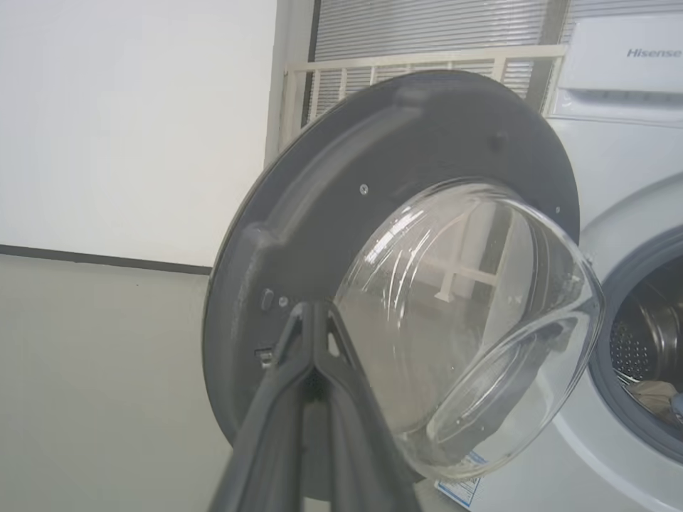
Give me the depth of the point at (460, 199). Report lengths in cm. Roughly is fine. 29 centimeters
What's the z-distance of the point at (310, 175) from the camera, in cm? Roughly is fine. 25 centimeters
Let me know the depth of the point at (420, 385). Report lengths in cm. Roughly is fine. 28 centimeters
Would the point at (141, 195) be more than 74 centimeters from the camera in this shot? yep
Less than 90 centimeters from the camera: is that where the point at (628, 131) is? yep
